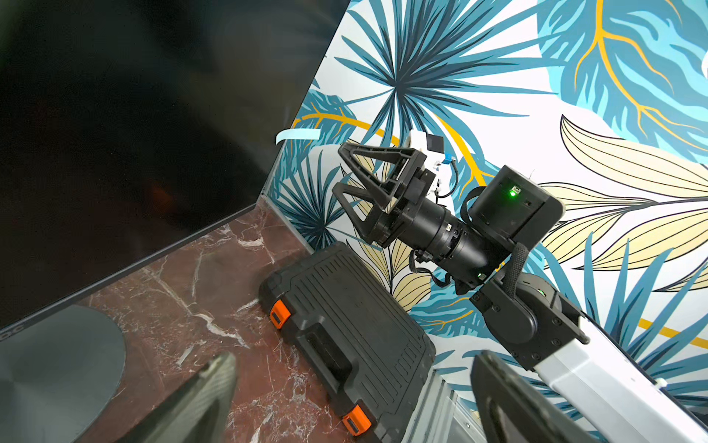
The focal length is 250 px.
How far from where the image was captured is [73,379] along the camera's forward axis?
321 millimetres

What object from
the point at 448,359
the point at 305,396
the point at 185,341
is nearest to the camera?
the point at 185,341

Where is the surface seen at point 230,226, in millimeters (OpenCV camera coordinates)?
(-316, 13, 636)

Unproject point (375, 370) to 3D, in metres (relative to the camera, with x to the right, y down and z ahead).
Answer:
(0.043, 0.274, 0.486)

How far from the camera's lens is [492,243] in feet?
0.876

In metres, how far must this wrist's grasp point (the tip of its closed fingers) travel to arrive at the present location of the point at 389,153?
0.202

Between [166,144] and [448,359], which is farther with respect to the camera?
[448,359]

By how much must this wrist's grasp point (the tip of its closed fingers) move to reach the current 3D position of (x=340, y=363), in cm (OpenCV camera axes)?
(-2.5, 21.3, 39.2)

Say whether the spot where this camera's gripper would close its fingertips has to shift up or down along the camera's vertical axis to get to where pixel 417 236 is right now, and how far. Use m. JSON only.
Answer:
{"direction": "up", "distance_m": 0.034}

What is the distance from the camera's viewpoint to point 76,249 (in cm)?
21.4

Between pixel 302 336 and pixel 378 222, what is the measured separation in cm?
31.3

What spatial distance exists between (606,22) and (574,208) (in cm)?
26.4

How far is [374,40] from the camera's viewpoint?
0.558 m

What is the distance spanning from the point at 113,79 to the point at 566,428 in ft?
0.846

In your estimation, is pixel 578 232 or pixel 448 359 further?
pixel 448 359

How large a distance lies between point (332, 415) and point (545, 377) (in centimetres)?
38.1

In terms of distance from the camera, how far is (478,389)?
91 mm

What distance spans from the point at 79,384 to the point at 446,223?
501mm

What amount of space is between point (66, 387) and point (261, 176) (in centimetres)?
35.7

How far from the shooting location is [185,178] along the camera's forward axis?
268 mm

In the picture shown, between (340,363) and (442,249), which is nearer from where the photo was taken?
(442,249)

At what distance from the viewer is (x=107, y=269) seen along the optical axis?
0.263 m

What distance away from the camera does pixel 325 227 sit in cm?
76.1

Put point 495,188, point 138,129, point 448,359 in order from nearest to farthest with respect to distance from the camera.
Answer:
point 138,129, point 495,188, point 448,359

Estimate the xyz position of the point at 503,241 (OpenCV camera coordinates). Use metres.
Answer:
(0.150, 0.019, 0.249)

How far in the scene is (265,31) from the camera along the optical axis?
0.226 m

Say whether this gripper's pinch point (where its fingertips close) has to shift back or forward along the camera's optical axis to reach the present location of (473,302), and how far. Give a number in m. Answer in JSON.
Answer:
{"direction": "forward", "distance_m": 0.159}
